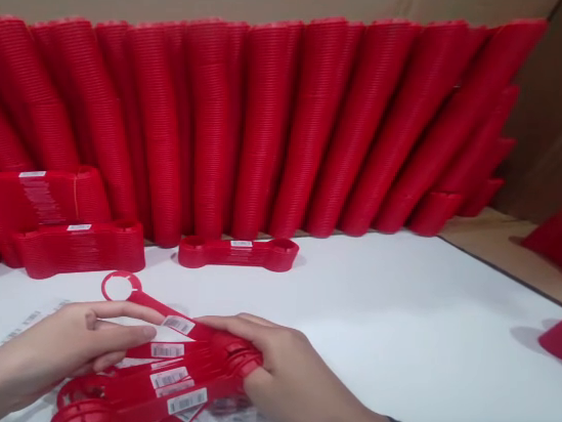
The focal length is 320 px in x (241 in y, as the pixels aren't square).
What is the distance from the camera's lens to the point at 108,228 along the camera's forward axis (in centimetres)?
33.5

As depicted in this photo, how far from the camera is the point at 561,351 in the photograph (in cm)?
37.6

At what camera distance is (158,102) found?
0.331m

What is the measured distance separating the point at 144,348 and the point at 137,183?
25.5 cm

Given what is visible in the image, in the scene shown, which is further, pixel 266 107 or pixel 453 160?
pixel 453 160

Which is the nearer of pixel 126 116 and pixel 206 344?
pixel 206 344

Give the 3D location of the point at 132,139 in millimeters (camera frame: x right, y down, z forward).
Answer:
(-170, -113, 353)

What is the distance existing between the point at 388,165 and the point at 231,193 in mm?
212

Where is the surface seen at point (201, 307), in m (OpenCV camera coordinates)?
(-0.085, 0.140, 0.340)

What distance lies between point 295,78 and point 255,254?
0.271 m

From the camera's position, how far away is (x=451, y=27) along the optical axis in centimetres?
40.6

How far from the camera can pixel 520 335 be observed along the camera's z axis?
1.298 ft

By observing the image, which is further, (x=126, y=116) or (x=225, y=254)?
(x=225, y=254)

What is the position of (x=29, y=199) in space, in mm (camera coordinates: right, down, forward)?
(-276, -19, 302)

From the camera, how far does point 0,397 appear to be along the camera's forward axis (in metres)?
0.137

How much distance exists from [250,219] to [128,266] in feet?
0.630

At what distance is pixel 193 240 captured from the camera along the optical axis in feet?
1.277

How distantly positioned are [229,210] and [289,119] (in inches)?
6.61

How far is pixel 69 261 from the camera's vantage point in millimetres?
340

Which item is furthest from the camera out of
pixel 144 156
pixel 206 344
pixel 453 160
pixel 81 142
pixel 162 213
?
pixel 453 160

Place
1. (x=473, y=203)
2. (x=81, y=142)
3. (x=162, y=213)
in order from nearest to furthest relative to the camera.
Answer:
1. (x=81, y=142)
2. (x=162, y=213)
3. (x=473, y=203)

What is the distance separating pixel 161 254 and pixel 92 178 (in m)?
0.172

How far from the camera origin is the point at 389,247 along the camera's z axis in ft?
1.747
